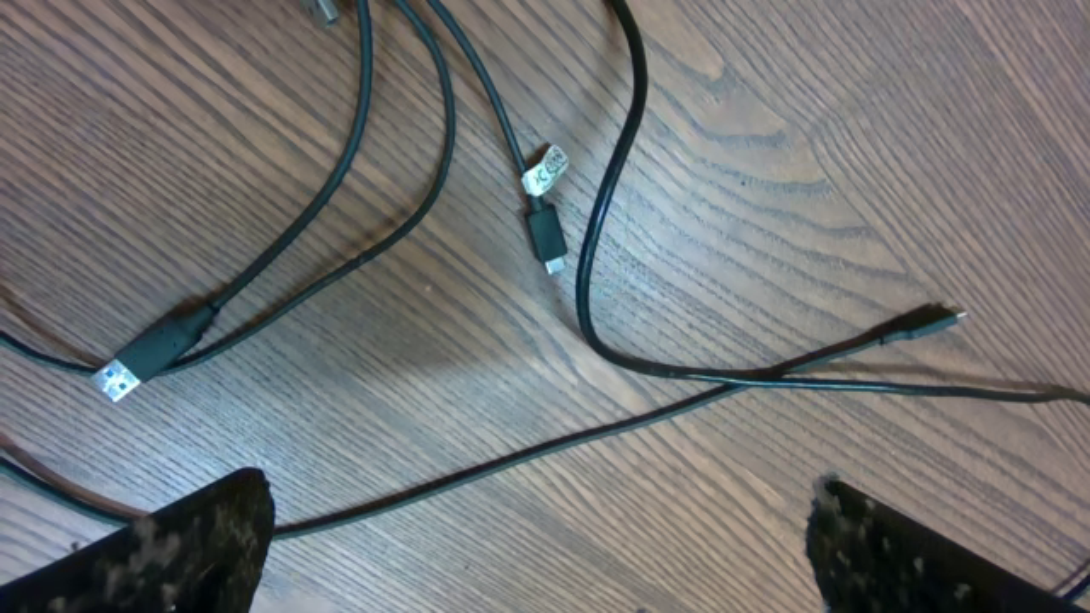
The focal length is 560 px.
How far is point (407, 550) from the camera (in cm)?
24.3
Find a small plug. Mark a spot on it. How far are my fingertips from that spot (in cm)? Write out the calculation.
Where the fingertips would meet: pixel (540, 503), depth ≈ 9.5 cm
Small plug: pixel (542, 220), depth ≈ 21.2 cm
Forward = object depth - fingertip depth = 21.2 - 9.5 = 11.7 cm
Right of the fingertips ≈ -0.1 cm
Down from the fingertips ≈ -6.7 cm
Distance = sqrt(forward^2 + right^2 + down^2) = sqrt(11.7^2 + (-0.1)^2 + (-6.7)^2) = 13.5 cm
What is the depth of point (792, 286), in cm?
24.8
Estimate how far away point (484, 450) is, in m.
0.239
